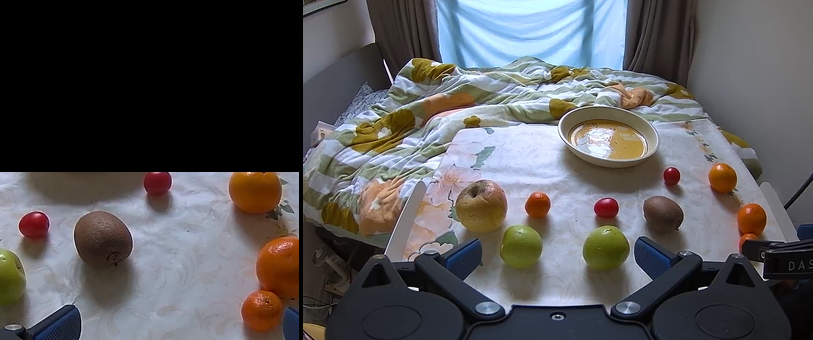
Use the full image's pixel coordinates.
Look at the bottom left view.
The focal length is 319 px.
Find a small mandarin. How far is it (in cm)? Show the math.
Location: (261, 310)
Opposite edges: (256, 331), (266, 290)
Size in the image = sqrt((266 - 256)**2 + (331 - 290)**2) = 42 px
Actual size ~ 3.5 cm
Distance = focal length * actual size / size in the image = 319 * 3.5 / 42 = 26.6 cm
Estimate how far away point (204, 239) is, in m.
0.321
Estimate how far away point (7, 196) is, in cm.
34.8
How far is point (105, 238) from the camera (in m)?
0.272
